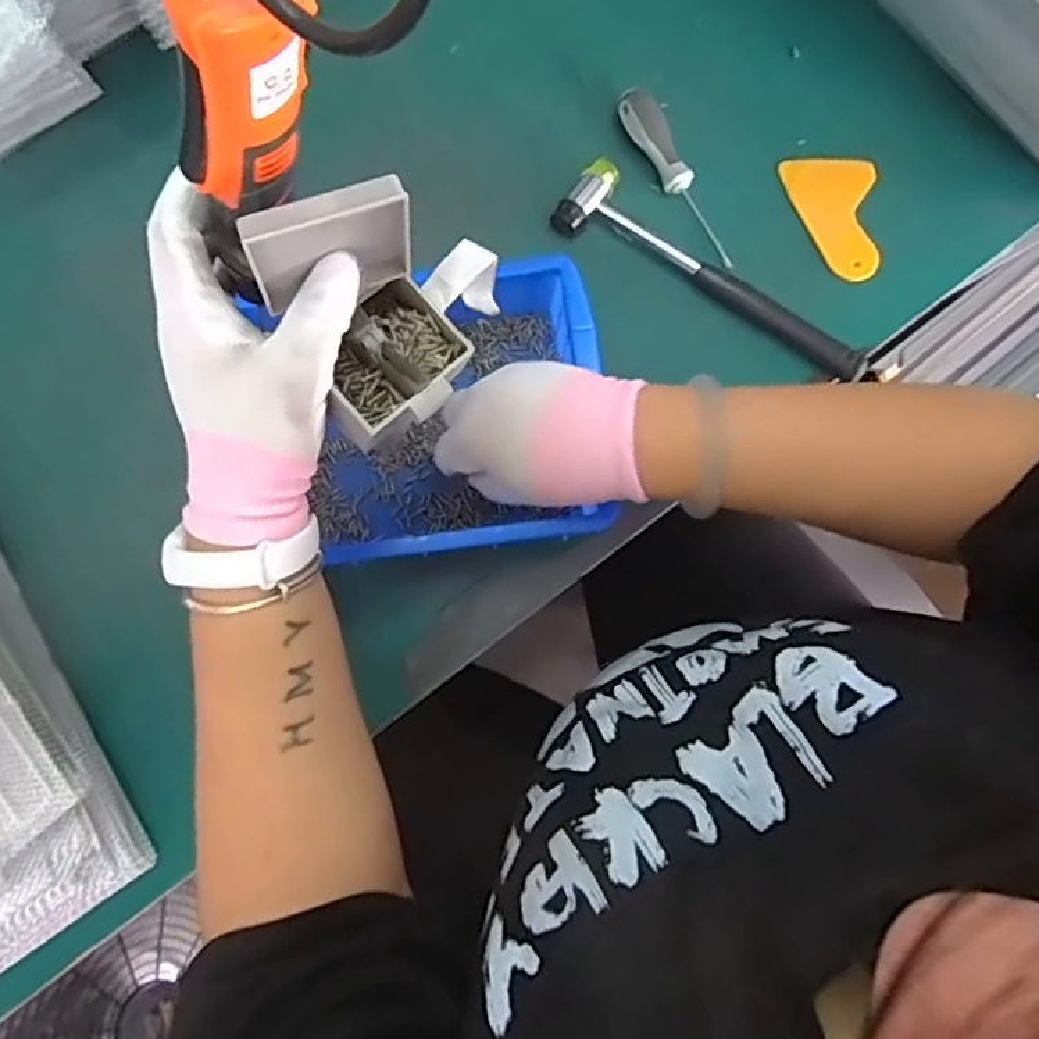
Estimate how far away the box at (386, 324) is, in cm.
31.1
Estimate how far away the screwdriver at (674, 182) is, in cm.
58.5
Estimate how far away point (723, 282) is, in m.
0.551
